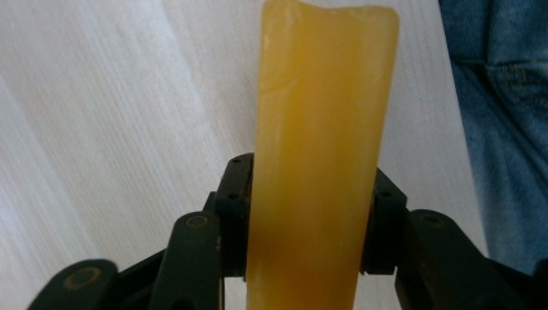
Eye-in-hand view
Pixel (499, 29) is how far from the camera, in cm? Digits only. 15.8
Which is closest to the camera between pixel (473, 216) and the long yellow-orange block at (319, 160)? long yellow-orange block at (319, 160)
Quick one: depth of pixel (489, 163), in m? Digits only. 0.187
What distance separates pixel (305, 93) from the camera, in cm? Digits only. 6.3
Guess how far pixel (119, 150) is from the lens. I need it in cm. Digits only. 13.5
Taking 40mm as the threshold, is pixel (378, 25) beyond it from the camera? yes
